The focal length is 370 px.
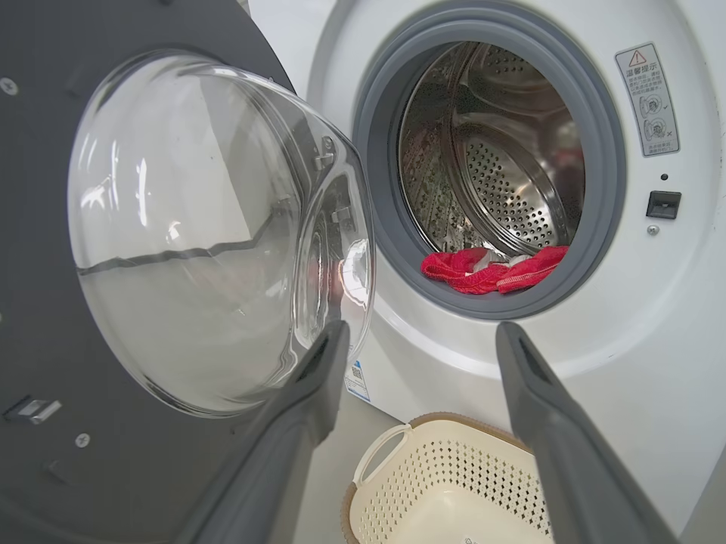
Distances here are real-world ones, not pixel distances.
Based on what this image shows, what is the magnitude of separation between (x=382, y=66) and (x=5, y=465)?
0.453 m

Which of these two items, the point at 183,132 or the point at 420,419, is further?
the point at 420,419

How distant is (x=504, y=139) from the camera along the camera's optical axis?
2.433 ft

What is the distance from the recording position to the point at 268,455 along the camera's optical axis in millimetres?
69

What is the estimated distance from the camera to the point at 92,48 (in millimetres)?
232

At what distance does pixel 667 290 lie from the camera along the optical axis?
29.5 cm

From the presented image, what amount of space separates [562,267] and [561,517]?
355 mm

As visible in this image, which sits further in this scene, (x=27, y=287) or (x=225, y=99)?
(x=225, y=99)

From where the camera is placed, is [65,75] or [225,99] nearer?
[65,75]

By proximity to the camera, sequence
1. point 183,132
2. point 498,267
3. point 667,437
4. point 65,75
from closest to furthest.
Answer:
point 65,75 → point 183,132 → point 667,437 → point 498,267

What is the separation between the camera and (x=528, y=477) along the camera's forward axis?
1.546ft

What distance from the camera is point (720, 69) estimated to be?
217 millimetres

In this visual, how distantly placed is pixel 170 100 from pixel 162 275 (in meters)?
0.117

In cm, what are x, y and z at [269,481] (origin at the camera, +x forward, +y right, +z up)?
(6.4, -1.6, -3.7)

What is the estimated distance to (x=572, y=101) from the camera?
306mm

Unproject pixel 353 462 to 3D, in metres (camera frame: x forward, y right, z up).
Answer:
(0.666, -0.020, -0.352)

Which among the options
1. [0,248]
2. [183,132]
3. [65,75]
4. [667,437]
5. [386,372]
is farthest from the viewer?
[386,372]

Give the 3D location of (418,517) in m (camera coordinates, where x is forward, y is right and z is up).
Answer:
(0.546, 0.085, -0.388)

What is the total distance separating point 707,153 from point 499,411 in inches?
14.90

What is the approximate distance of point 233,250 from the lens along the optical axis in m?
0.289

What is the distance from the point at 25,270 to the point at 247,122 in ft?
0.600

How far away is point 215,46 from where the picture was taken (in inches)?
13.63

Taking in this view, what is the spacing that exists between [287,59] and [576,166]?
0.508m
